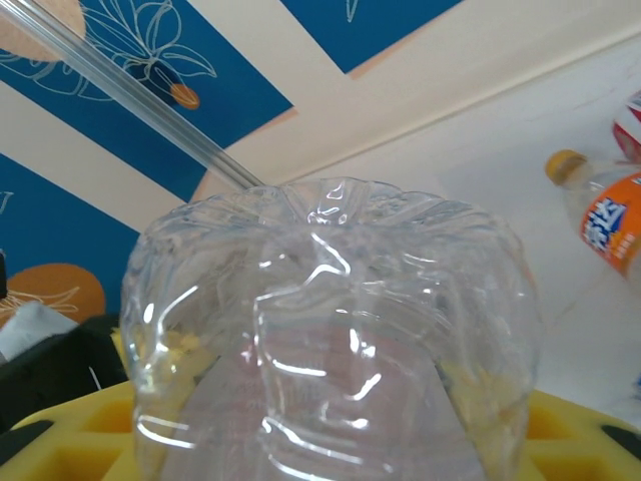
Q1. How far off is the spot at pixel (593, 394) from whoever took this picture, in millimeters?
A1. Approx. 278 millimeters.

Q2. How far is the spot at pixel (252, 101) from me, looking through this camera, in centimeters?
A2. Approx. 71 centimeters.

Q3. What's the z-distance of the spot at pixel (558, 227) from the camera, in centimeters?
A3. Approx. 36 centimeters.

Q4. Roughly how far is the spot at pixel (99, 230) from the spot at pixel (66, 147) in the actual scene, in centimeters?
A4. Approx. 16 centimeters.

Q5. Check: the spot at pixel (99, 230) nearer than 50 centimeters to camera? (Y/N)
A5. N.

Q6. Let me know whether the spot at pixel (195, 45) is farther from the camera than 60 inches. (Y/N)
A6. N.

